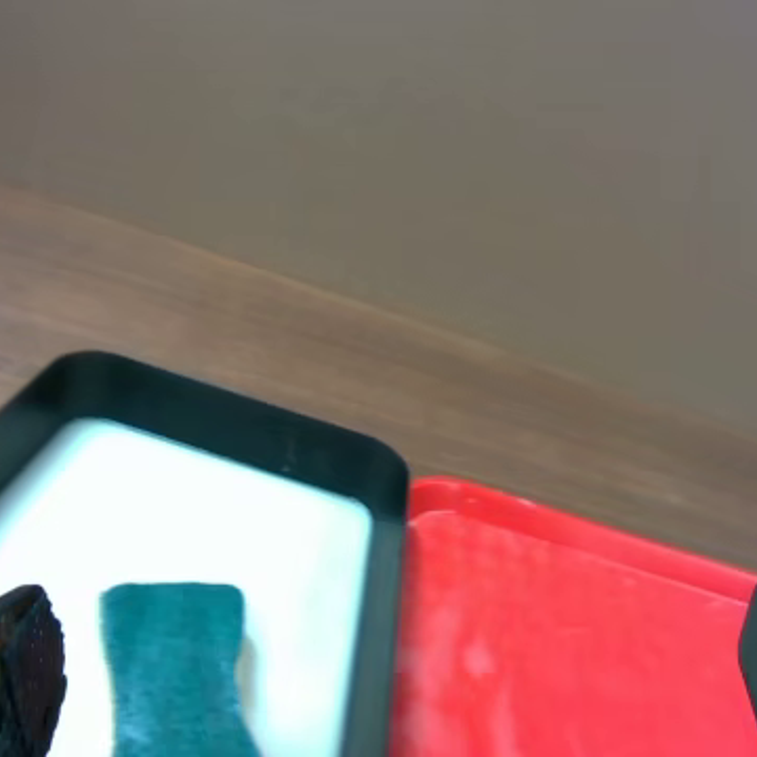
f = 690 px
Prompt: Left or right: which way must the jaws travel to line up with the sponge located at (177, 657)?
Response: left

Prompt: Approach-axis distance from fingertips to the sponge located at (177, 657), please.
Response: approximately 9.5 centimeters

